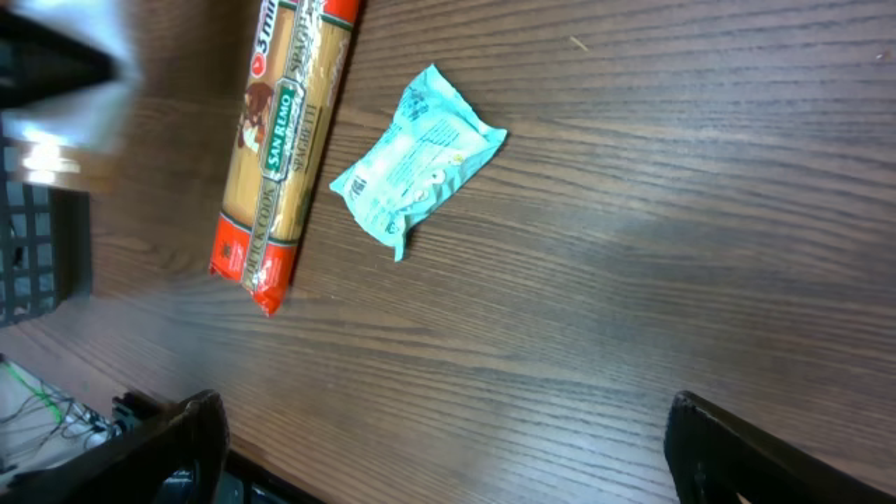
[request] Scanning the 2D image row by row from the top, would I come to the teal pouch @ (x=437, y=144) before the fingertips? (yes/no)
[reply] yes
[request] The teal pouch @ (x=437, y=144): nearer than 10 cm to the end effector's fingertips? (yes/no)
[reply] no
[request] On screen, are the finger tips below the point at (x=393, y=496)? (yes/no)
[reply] no
